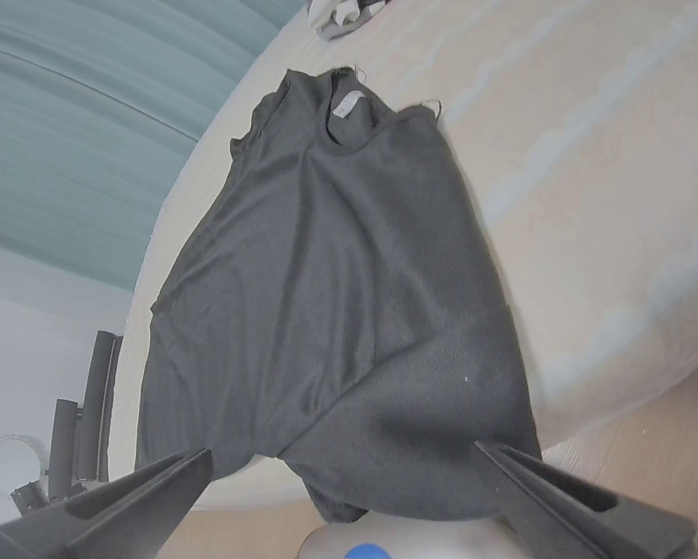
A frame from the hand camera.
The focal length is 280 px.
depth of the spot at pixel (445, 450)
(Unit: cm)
Approximately 10.0 centimetres.

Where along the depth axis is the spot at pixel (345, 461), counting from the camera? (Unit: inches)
Approximately 4.9 inches.

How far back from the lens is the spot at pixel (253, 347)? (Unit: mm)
Approximately 220 millimetres.

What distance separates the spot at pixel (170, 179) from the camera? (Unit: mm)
Approximately 1621 millimetres.

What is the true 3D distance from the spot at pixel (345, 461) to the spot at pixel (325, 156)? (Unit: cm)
Approximately 22.2 centimetres.

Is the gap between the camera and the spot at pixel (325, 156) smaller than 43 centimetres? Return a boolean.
True

